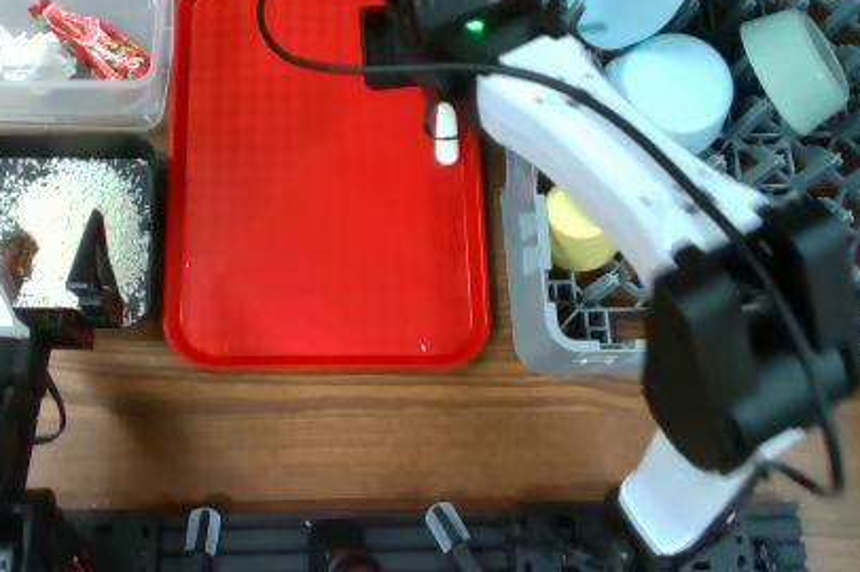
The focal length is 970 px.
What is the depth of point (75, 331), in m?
0.699
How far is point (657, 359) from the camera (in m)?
0.486
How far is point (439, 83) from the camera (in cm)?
60.7
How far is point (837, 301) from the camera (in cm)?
46.3
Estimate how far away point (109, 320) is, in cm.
73.0
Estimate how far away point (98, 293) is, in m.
0.692
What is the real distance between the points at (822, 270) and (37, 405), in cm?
50.6
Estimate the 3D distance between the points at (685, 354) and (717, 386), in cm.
2.2
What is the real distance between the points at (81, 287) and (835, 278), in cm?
46.9
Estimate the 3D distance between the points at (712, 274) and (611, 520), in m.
0.348
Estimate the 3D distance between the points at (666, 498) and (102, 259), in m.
0.429
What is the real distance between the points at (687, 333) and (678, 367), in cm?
3.2
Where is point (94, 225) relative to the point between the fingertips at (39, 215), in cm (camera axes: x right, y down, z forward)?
4.8, 0.7, -2.6
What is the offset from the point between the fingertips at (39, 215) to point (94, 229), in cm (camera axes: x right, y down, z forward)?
4.9, 1.0, -2.8
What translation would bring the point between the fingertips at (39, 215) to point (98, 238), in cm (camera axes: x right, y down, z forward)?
5.1, 1.7, -2.3
